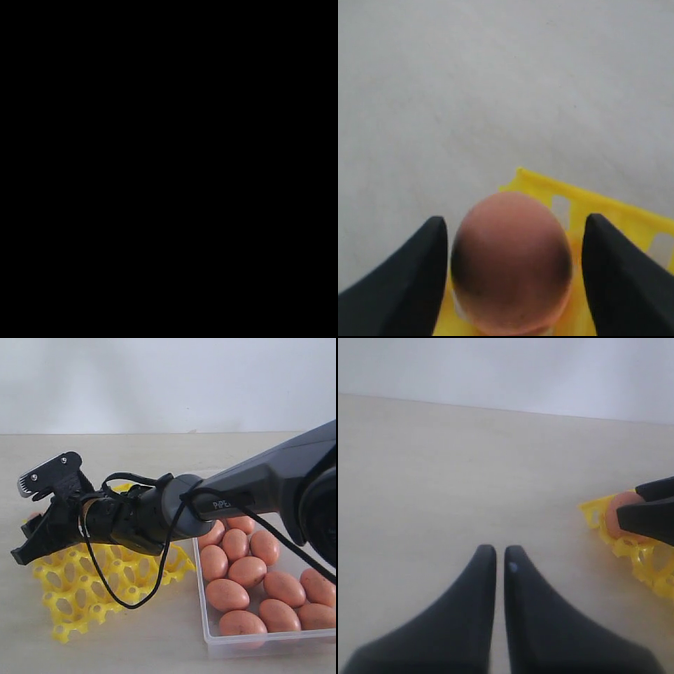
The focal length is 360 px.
[request] Relative to the gripper, how far over to the left or right is the tray at <651, 239>?
A. right: 0.07 m
B. left: 0.07 m
[reply] A. right: 0.07 m
